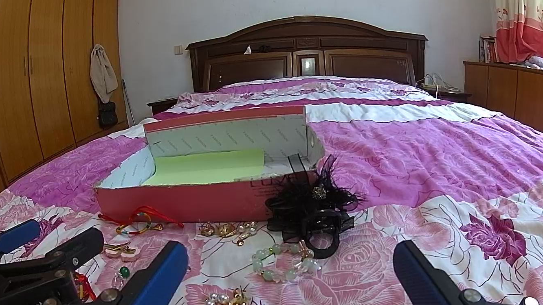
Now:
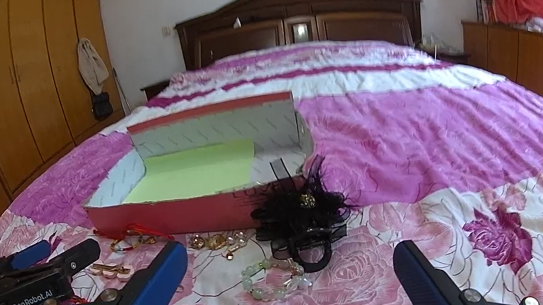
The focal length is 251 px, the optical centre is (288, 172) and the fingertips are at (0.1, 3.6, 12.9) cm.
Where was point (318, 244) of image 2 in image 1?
[328, 231]
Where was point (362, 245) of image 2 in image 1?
[367, 237]
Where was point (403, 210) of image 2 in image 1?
[404, 212]
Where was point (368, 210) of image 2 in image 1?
[372, 209]
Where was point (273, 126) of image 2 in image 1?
[284, 138]
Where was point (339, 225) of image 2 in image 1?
[347, 217]
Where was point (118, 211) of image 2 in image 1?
[131, 193]
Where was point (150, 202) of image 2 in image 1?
[167, 185]
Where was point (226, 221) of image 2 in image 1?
[238, 212]
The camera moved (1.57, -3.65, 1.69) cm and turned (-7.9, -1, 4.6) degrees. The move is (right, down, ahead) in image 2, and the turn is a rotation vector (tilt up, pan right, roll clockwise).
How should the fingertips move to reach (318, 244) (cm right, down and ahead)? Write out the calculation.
In image 1: (328, 231)
Lens distortion: small
Without the rotation = (328, 231) rotated by (7.9, 1, -4.6) degrees = (335, 192)
Disparity in y = 192 - 244 = -52 px
Pixels from centre = 192 - 172 = 20 px
Depth = (focal length * move down - pixels from centre * move ahead) / disparity = (251 * (-3.65) - 20 * 1.69) / (-52) = (-916.15 - 33.8) / (-52) = -949.95 / (-52) = 18.3 cm
Right of the camera: about 2.3 cm
Down from the camera: about 5.5 cm
From the fingertips = (right, down, depth) - fingertips = (2.3, 5.5, 18.3) - (0.1, 3.6, 12.9) = (2.2, 1.9, 5.4) cm
Between the fingers? no
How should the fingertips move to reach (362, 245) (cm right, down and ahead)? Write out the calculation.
In image 1: (367, 237)
Lens distortion: small
Without the rotation = (367, 237) rotated by (7.9, 1, -4.6) degrees = (373, 195)
Disparity in y = 195 - 245 = -50 px
Pixels from centre = 195 - 172 = 23 px
Depth = (focal length * move down - pixels from centre * move ahead) / disparity = (251 * (-3.65) - 23 * 1.69) / (-50) = (-916.15 - 38.87) / (-50) = -955.02 / (-50) = 19.1 cm
Right of the camera: about 6.0 cm
Down from the camera: about 6.0 cm
From the fingertips = (right, down, depth) - fingertips = (6.0, 6.0, 19.1) - (0.1, 3.6, 12.9) = (5.9, 2.4, 6.2) cm
Between the fingers? no
